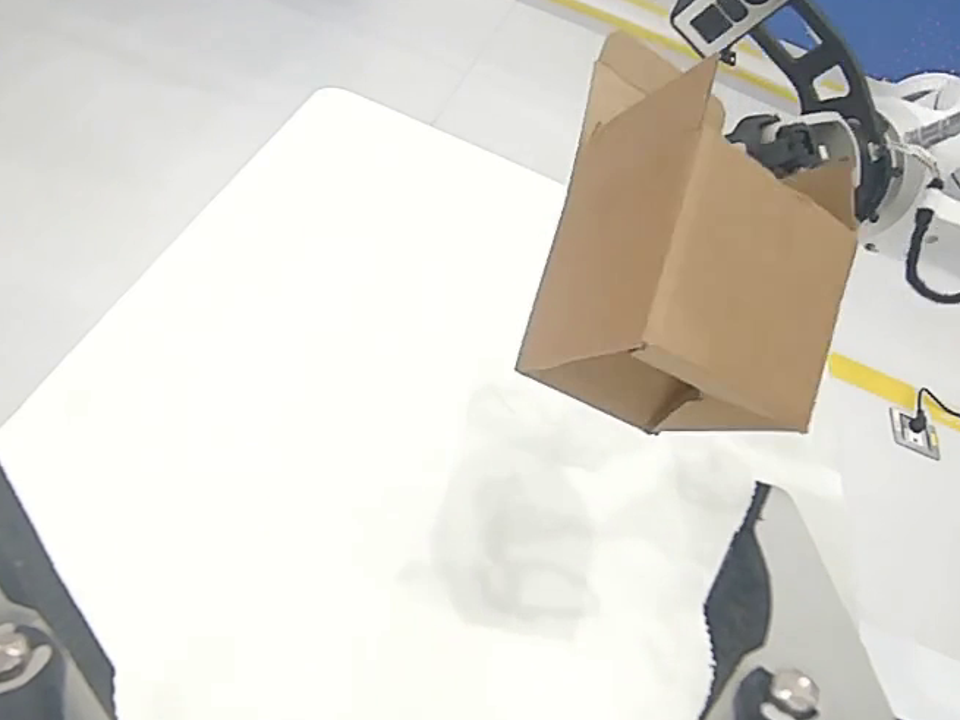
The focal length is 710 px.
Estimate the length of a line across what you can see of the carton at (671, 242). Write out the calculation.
Physical size ≈ 10.8 cm
Edge pixels: (561, 213), (845, 288)
Size in the image = √((845 − 561)² + (288 − 213)²) = 294 px
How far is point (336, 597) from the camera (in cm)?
41.8
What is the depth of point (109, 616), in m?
0.376
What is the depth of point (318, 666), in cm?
39.0
